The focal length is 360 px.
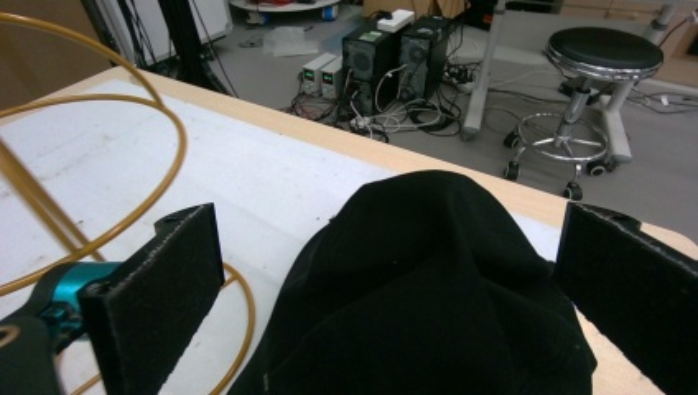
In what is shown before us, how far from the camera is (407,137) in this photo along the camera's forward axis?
1.631 m

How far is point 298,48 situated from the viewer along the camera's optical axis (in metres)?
2.391

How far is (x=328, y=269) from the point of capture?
0.629 ft

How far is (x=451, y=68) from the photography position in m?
1.983

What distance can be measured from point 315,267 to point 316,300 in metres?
0.020

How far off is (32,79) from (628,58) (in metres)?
2.332

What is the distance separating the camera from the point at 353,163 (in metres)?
0.463

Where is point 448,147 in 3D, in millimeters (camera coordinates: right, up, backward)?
(437, 218, -1572)

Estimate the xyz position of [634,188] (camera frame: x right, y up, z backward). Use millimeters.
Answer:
(1091, 32, -1355)

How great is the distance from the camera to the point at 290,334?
0.202m

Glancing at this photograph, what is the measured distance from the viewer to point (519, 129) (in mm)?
1410

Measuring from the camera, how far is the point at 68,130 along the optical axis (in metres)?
0.537

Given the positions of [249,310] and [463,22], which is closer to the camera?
[249,310]

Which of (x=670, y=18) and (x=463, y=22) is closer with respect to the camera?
(x=670, y=18)

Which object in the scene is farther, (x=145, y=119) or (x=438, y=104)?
(x=438, y=104)

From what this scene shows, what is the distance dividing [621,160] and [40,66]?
8.252 ft

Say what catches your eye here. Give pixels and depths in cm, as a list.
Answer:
- hat (420, 278): 14.9 cm

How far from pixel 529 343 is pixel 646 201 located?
5.039 ft
